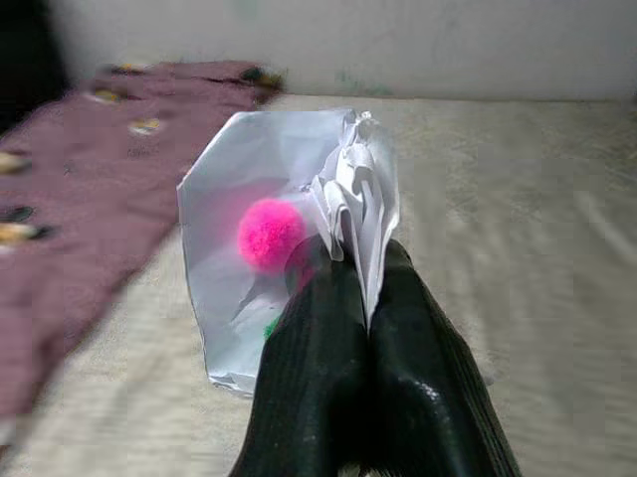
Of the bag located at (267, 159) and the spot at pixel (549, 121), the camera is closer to the bag located at (267, 159).
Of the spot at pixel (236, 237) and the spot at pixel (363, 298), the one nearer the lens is the spot at pixel (363, 298).
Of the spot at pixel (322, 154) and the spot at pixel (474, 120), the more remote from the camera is the spot at pixel (474, 120).
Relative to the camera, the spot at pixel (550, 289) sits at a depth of 23 inches.
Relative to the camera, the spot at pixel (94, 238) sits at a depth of 27 inches.
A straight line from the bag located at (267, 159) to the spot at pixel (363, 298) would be 2 inches long.
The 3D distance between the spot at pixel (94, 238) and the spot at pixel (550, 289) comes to 29 inches.
